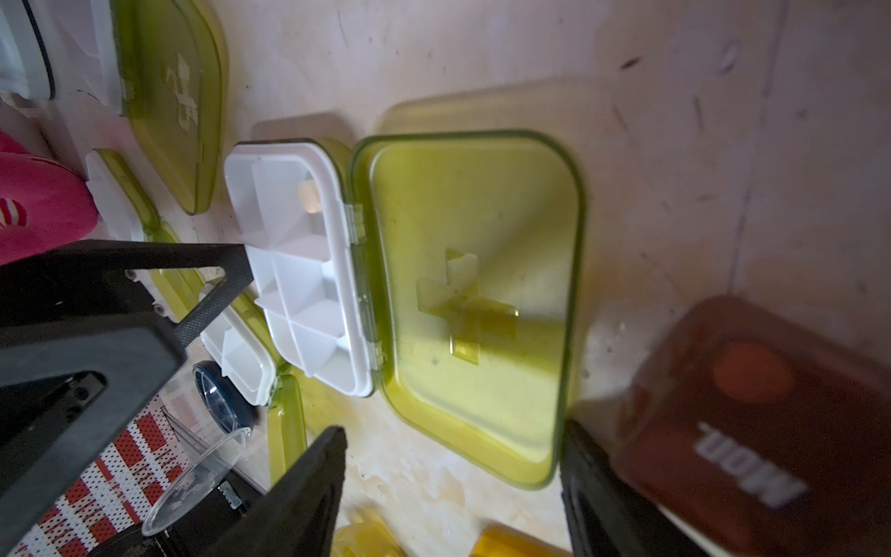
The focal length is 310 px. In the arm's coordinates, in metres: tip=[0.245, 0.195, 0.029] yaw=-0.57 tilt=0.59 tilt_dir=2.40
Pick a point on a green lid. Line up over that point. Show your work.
Green lid: at (171, 47)
Where the gripper would land: (481, 407)
Gap right in the picture: about -0.161 m
Gap up in the picture: about 0.119 m
Picture right, in the arm's axes = (cos(yaw), sin(yaw)) = (cos(-0.57), sin(-0.57)) = (0.842, -0.540)
Picture up, in the arm's axes = (-sin(yaw), cos(yaw)) = (0.540, 0.842)
Move = gap right * picture right + gap up * picture up = -0.161 * (0.842, -0.540) + 0.119 * (0.540, 0.842) = (-0.071, 0.187) m
New position = tip + move = (0.245, 0.195) + (-0.071, 0.187) = (0.174, 0.382) m
Distance to move = sqrt((-0.071)^2 + 0.187^2) = 0.200 m
Lined up already (within 0.02 m)? 0.200 >= 0.02, so no
